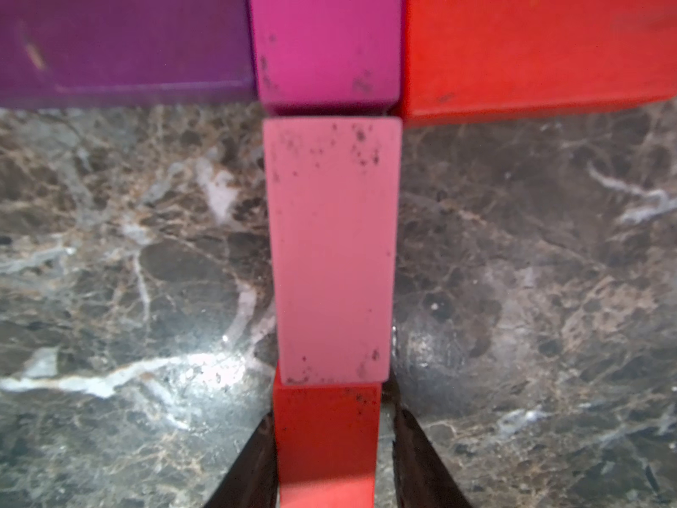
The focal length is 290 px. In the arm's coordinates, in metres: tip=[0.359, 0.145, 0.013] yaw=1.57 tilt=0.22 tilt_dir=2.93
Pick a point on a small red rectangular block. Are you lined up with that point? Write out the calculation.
Small red rectangular block: at (326, 418)
Where the gripper would land: (337, 423)
Error right in the image ≈ -0.004 m
Error up in the image ≈ 0.013 m
Image right, in the arm's axes = (cos(yaw), sin(yaw)) = (cos(1.57), sin(1.57)) = (0.001, 1.000)
Image up, in the arm's axes = (-sin(yaw), cos(yaw)) = (-1.000, 0.001)
Move = error right · image right + error up · image up = -0.004 · (0.001, 1.000) + 0.013 · (-1.000, 0.001) = (-0.013, -0.004) m
Target = tip + move = (0.359, 0.145) + (-0.013, -0.004) = (0.346, 0.141) m
Length of the move = √((-0.013)² + (-0.004)²) = 0.014 m
Lined up (within 0.02 m)? 0.014 < 0.02, so yes
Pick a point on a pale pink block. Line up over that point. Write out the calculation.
Pale pink block: at (331, 157)
Where the gripper would land: (337, 423)
Error right in the image ≈ -0.003 m
Error up in the image ≈ 0.077 m
Image right, in the arm's axes = (cos(yaw), sin(yaw)) = (cos(1.57), sin(1.57)) = (0.001, 1.000)
Image up, in the arm's axes = (-sin(yaw), cos(yaw)) = (-1.000, 0.001)
Move = error right · image right + error up · image up = -0.003 · (0.001, 1.000) + 0.077 · (-1.000, 0.001) = (-0.077, -0.003) m
Target = tip + move = (0.359, 0.145) + (-0.077, -0.003) = (0.282, 0.142) m
Length of the move = √((-0.077)² + (-0.003)²) = 0.077 m
Lined up to begin with (within 0.02 m)? 0.077 ≥ 0.02, so no
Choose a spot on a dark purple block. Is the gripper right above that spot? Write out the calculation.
Dark purple block: at (18, 53)
Where the gripper would land: (337, 423)
Error right in the image ≈ -0.061 m
Error up in the image ≈ 0.094 m
Image right, in the arm's axes = (cos(yaw), sin(yaw)) = (cos(1.57), sin(1.57)) = (0.001, 1.000)
Image up, in the arm's axes = (-sin(yaw), cos(yaw)) = (-1.000, 0.001)
Move = error right · image right + error up · image up = -0.061 · (0.001, 1.000) + 0.094 · (-1.000, 0.001) = (-0.094, -0.061) m
Target = tip + move = (0.359, 0.145) + (-0.094, -0.061) = (0.265, 0.084) m
Length of the move = √((-0.094)² + (-0.061)²) = 0.112 m
Lined up (within 0.02 m)? 0.112 ≥ 0.02, so no
